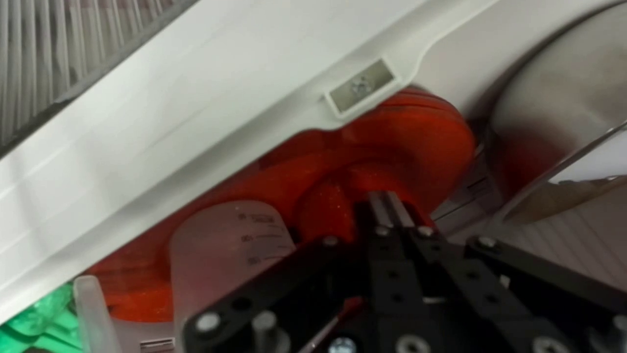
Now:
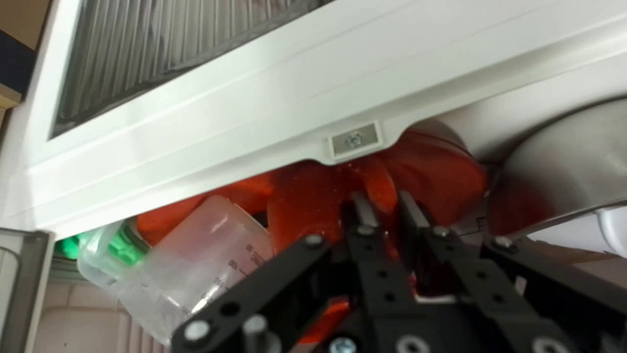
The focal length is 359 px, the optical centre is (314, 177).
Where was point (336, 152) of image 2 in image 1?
[340, 109]
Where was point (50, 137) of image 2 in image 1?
out of view
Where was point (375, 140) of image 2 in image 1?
[390, 78]
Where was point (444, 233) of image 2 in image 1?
on the gripper
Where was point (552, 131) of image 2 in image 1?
[540, 63]
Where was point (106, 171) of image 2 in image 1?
[28, 222]
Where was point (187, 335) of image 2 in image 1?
on the gripper
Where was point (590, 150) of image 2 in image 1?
[592, 67]
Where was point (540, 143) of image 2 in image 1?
[530, 79]
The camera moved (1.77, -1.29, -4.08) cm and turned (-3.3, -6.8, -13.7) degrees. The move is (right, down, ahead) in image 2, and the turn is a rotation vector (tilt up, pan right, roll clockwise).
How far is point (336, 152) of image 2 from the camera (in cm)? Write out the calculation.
Match in image 1: (340, 109)
Lens distortion: small
Without the rotation = (340, 109) rotated by (3.3, 6.8, 13.7) degrees = (402, 100)
Shift in x = 402 - 336 = 66 px
Pixels from centre = 402 - 314 = 88 px
Depth = (focal length · move right - pixels from centre · move ahead) / shift = (359 · 1.77 - 88 · (-4.08)) / 66 = (635.43 - (-359.04)) / 66 = 994.47 / 66 = 15.1 cm
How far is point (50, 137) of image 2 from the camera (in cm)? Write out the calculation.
Match in image 1: out of view, so can't triangulate
Depth ≈ 24.1 cm
